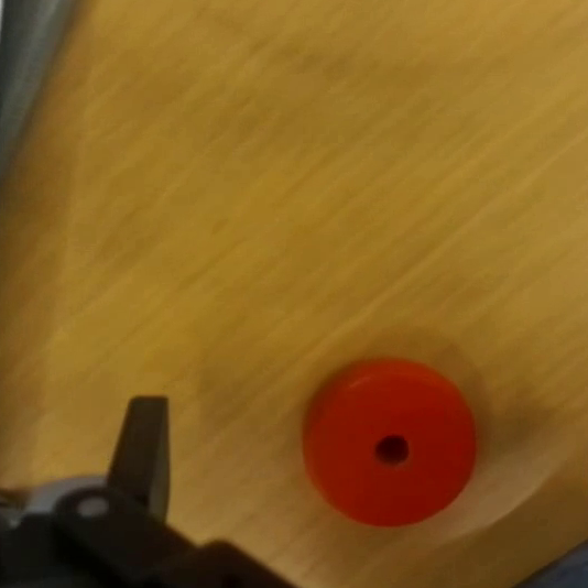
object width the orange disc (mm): 37
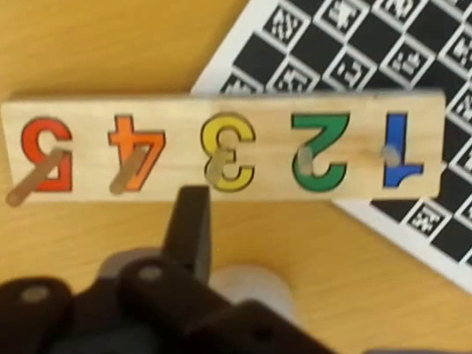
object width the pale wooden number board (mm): 55
